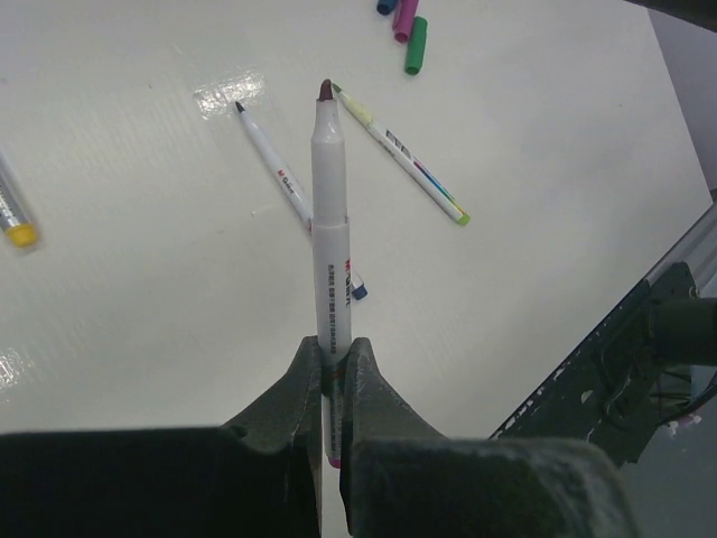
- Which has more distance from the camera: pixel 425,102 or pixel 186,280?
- pixel 425,102
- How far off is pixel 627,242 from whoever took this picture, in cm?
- 44cm
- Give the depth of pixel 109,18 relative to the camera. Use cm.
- 22cm
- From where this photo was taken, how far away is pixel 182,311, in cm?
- 22cm
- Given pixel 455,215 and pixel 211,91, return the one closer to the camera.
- pixel 211,91
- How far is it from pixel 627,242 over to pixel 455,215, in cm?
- 24cm
